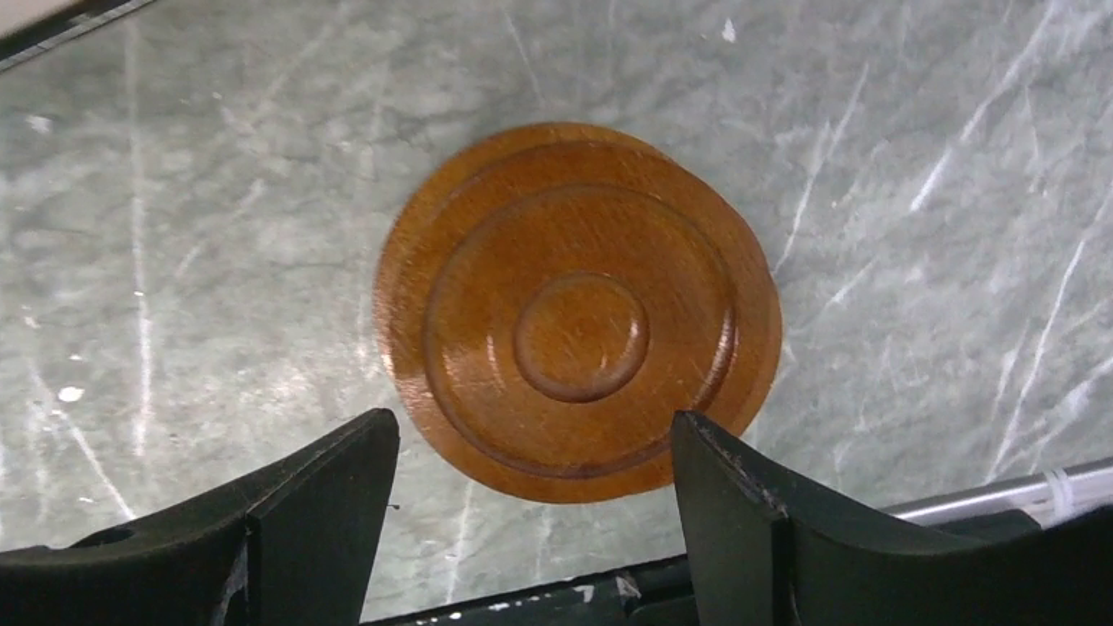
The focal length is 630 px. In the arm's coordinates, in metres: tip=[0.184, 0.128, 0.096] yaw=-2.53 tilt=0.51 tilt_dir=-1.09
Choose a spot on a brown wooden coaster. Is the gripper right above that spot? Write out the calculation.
Brown wooden coaster: pixel (538, 325)
Going straight down, the gripper lands at: (528, 363)
Error right in the picture ≈ 0.003 m
Error up in the picture ≈ 0.011 m
Picture right, in the arm's axes = (cos(yaw), sin(yaw)) = (cos(-2.53), sin(-2.53)) = (-0.819, -0.574)
Picture up, in the arm's axes = (-sin(yaw), cos(yaw)) = (0.574, -0.819)
Move = error right * picture right + error up * picture up = 0.003 * (-0.819, -0.574) + 0.011 * (0.574, -0.819) = (0.004, -0.011) m
Target = tip + move = (0.184, 0.128) + (0.004, -0.011) = (0.188, 0.117) m
Length of the move = sqrt(0.004^2 + (-0.011)^2) = 0.012 m
Lined up (within 0.02 m)? 0.012 < 0.02, so yes
